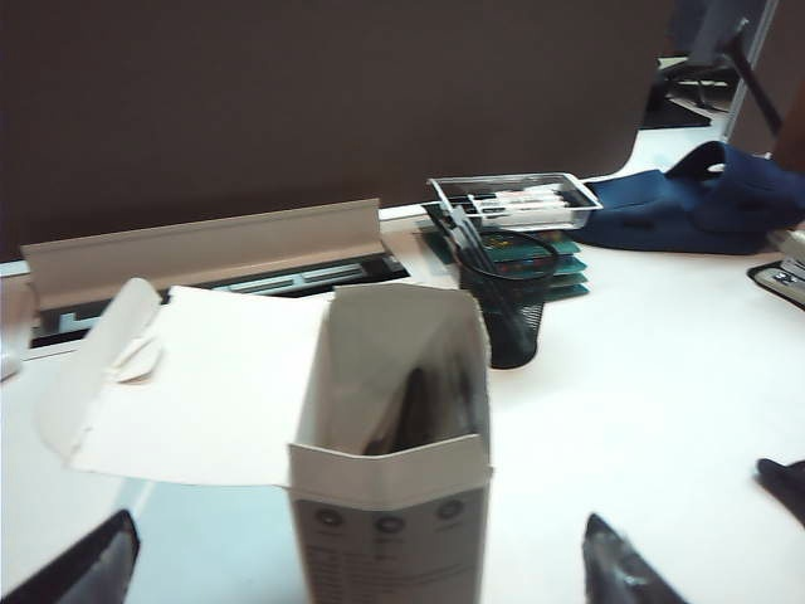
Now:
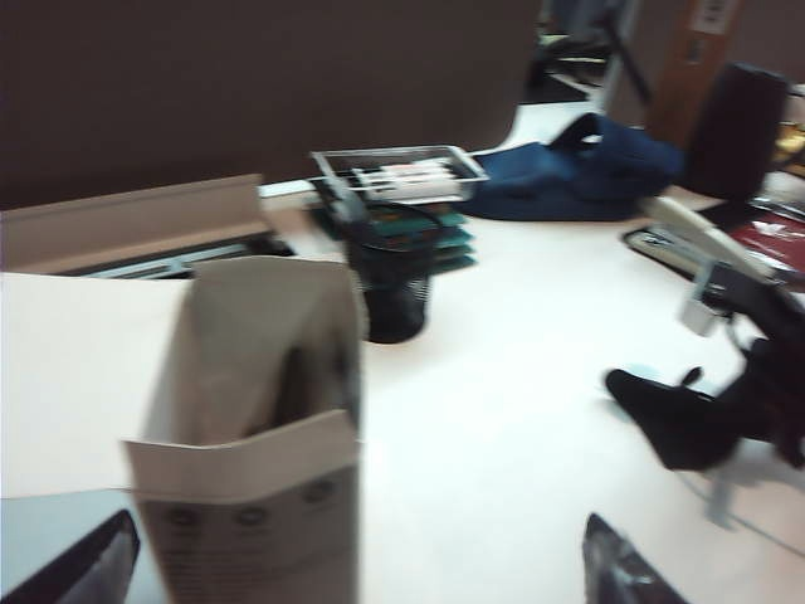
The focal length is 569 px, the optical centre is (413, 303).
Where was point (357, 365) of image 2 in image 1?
[484, 391]
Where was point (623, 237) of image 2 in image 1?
[750, 272]
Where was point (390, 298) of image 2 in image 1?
[502, 324]
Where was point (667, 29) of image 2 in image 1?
[802, 55]
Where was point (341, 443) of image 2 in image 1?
[475, 466]
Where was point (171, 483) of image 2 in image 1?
[324, 486]
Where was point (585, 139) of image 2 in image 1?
[709, 168]
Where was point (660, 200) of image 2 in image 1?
[793, 235]
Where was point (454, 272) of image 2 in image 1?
[566, 300]
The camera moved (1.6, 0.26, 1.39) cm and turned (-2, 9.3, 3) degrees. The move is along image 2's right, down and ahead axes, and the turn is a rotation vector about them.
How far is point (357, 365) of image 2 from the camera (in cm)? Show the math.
Same point in image 1: (484, 391)
Lens distortion: small
Without the rotation = (484, 391) rotated by (2, -9.3, -3) degrees = (395, 369)
Parallax in x = 395 − 357 = 38 px
Pixels from centre = 395 − 413 = -18 px
Depth = (focal length × move right − pixels from centre × move ahead) ÷ parallax = (569 × 1.6 − (-18) × 1.39) ÷ 38 = (910.4 − (-25.02)) ÷ 38 = 935.42 ÷ 38 = 24.6 cm
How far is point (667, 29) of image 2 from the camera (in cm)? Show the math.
Same point in image 1: (802, 55)
Lens distortion: small
Without the rotation = (802, 55) rotated by (2, -9.3, -3) degrees = (671, 38)
Parallax in y = 38 − 29 = 9 px, too small to triangulate
Depth ≈ 86.8 cm
